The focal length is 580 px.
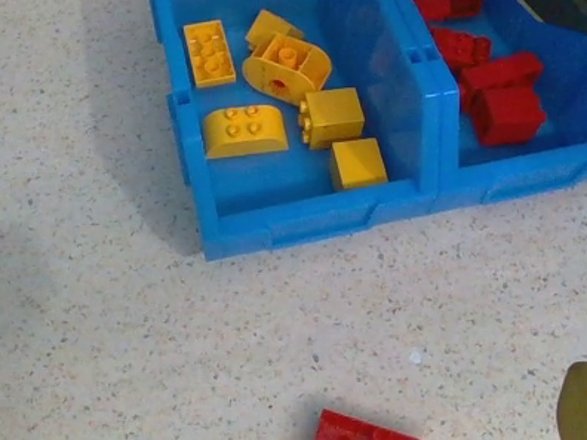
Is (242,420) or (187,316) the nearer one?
(242,420)

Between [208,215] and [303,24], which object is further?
[303,24]

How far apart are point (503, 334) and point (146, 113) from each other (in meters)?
0.309

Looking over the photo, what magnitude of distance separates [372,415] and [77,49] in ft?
1.234

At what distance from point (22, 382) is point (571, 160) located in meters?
0.380

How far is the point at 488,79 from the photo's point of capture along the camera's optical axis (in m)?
0.442

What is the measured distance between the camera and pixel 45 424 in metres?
0.347

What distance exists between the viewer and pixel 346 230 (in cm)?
38.7

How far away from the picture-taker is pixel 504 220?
1.407 feet

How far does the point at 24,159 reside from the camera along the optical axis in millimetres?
430

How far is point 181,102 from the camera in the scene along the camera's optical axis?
1.090ft

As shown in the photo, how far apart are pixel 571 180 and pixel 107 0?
0.417 meters

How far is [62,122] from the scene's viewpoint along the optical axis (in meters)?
0.447

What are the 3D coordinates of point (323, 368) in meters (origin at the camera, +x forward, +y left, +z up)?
(0.373, -0.019, -0.093)

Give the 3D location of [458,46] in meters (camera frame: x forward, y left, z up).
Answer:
(0.467, -0.134, 0.141)

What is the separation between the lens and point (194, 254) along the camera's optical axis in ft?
1.321

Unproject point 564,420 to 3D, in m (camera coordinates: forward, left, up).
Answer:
(0.097, -0.043, -0.032)

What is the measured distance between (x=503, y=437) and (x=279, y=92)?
28.3cm

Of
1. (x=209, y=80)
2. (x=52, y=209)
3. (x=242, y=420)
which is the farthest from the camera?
(x=209, y=80)

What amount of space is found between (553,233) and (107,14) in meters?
0.414

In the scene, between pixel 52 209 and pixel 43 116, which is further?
pixel 43 116

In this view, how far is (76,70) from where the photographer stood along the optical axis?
473 millimetres

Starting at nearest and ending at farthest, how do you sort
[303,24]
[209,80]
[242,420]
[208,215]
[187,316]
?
[208,215]
[242,420]
[187,316]
[209,80]
[303,24]
